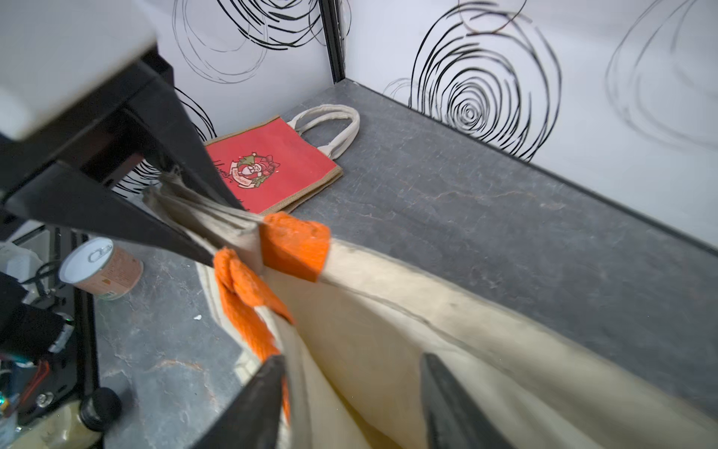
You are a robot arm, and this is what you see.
> Roughly how far is the spot at pixel (408, 78) from the spot at pixel (560, 288) in the actual scene?
Options: 32.3 inches | 20.4 inches
20.4 inches
> How far off is the spot at pixel (260, 373) from whoever took this picture?
Options: 3.2 inches | 1.5 inches
3.2 inches
> Where along the depth axis is the spot at pixel (236, 79), counting from the camera?
Options: 24.7 inches | 14.6 inches | 41.8 inches
24.7 inches
